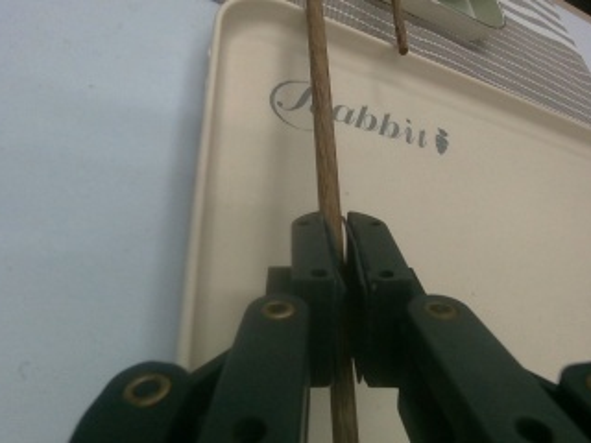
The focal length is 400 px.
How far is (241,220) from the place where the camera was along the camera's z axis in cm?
13.8

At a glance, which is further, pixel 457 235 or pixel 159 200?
pixel 457 235

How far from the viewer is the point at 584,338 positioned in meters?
0.19

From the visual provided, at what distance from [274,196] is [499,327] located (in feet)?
0.36

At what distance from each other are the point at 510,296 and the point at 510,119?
0.13 metres

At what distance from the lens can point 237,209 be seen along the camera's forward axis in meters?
0.14

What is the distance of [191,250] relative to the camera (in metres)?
0.12

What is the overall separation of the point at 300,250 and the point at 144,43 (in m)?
0.12

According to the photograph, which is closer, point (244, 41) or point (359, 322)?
point (359, 322)

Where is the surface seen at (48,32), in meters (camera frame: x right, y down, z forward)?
(-0.090, -0.069, 0.146)

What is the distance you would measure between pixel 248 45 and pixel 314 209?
0.09 meters

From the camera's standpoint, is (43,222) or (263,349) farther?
(43,222)

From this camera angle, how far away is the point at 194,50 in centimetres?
17.1

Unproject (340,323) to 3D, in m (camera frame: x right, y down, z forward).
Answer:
(0.010, 0.022, 0.085)

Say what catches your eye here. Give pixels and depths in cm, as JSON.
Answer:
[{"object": "cream tray", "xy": [505, 229], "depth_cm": 20.2}, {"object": "thin brown chopstick", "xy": [324, 130], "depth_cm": 13.3}]

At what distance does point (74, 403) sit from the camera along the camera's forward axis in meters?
0.10

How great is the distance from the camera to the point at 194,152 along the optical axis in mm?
146

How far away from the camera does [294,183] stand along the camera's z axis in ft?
0.51
